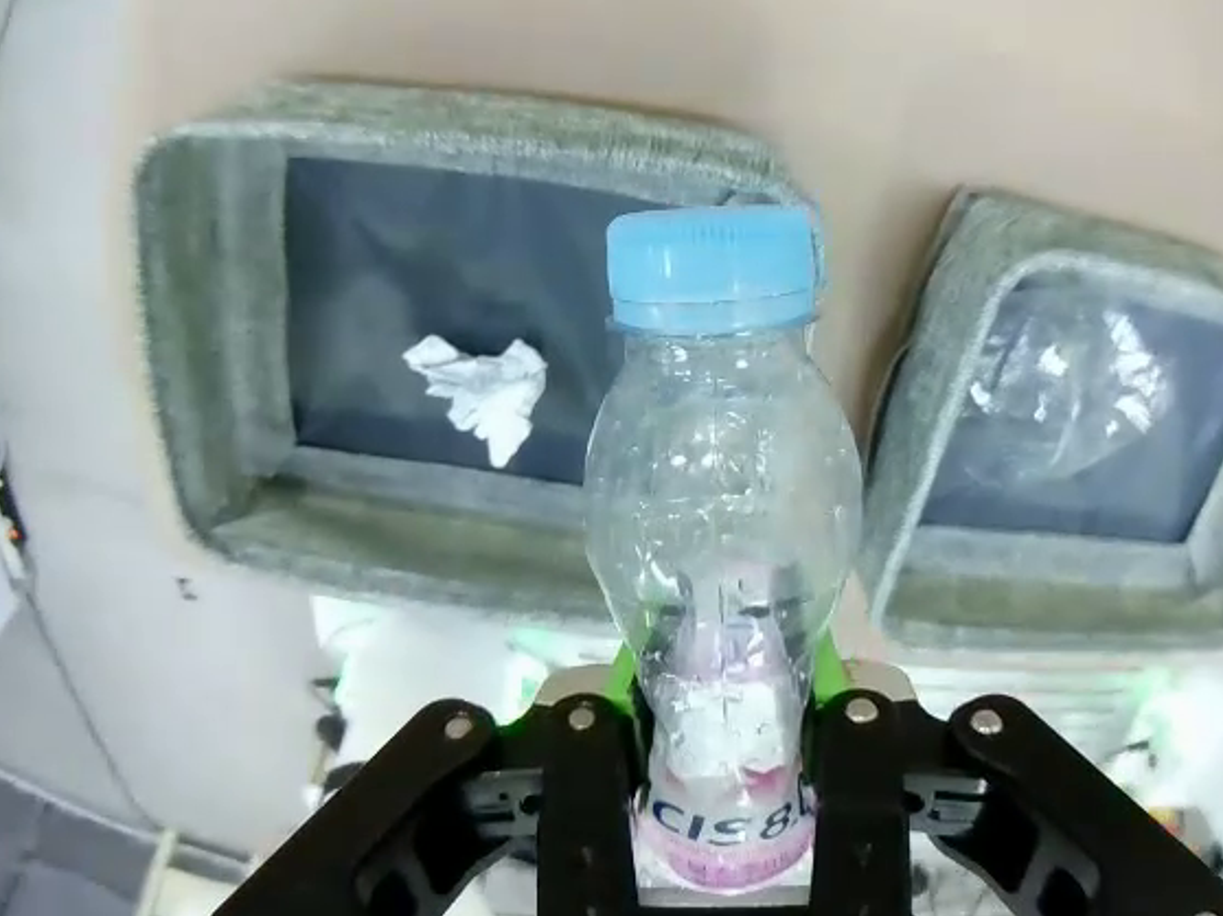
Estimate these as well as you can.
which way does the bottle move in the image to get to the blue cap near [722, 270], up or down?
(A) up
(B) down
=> A
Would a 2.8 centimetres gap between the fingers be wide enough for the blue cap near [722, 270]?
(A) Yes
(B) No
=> A
